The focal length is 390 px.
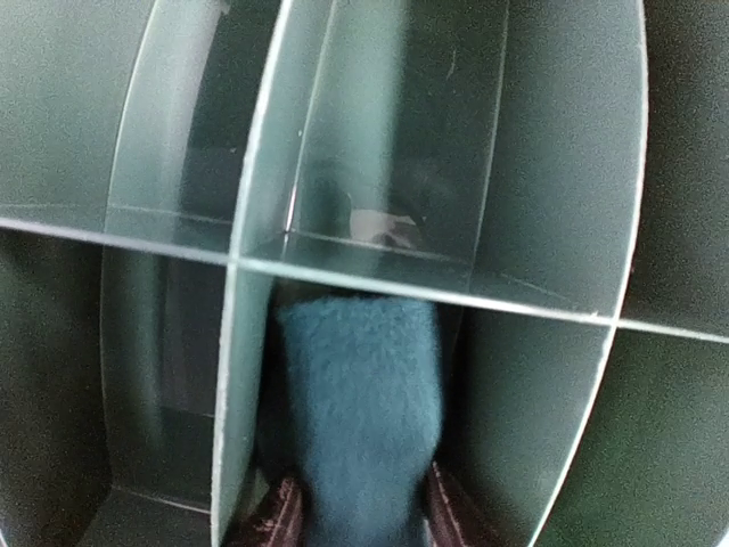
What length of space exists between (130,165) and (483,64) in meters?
0.120

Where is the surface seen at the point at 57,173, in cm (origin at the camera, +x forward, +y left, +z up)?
(7.8, 7.7, 2.6)

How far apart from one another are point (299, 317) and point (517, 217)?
6.1cm

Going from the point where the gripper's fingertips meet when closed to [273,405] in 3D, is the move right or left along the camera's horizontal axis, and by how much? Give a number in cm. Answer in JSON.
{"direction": "left", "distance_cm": 2.1}

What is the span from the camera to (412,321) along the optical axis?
8.5 centimetres

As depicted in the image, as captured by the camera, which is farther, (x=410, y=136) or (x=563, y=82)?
(x=410, y=136)

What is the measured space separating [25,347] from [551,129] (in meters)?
0.140

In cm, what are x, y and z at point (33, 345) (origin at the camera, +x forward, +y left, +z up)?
(7.6, 8.3, -1.8)

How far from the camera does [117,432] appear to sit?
12.1cm

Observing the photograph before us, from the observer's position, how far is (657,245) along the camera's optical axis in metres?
0.096

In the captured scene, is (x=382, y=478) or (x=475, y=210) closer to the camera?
(x=382, y=478)

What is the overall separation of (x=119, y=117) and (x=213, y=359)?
0.279 feet

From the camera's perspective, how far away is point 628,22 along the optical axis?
0.167 ft

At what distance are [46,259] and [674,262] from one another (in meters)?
0.173

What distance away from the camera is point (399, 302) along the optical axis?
0.086 meters

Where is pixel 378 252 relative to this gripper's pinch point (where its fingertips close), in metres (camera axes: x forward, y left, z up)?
(0.018, -0.004, 0.058)

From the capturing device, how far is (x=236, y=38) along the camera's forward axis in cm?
10.5

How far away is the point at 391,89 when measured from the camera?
4.42 inches

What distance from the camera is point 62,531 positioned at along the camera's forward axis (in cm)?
8.1

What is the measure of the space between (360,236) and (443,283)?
5.5cm

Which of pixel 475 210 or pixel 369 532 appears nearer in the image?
pixel 369 532

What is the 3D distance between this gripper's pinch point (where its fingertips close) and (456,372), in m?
0.047

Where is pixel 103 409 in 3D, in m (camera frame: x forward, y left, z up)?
(0.117, 0.093, -0.049)

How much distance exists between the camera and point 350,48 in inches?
4.29

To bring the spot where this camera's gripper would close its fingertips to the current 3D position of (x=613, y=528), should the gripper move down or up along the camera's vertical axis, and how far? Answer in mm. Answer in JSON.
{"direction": "down", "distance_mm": 32}
